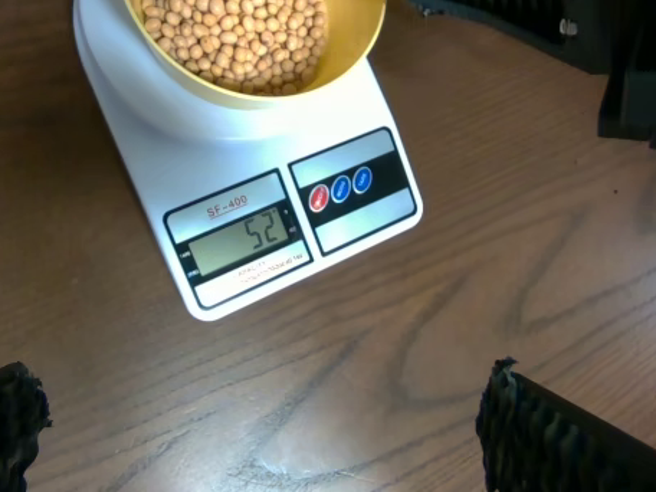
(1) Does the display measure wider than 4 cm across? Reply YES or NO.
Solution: NO.
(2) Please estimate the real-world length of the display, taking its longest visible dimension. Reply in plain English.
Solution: Maybe 5.1 cm.
